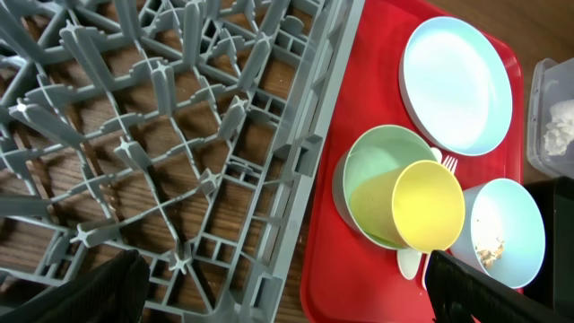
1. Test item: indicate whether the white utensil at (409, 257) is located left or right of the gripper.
Right.
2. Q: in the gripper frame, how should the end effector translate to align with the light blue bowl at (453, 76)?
22.3 centimetres right, 0.5 centimetres up.
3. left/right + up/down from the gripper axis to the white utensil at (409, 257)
13.2 centimetres right, 15.8 centimetres down.
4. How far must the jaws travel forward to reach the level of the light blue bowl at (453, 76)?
32.9 centimetres.
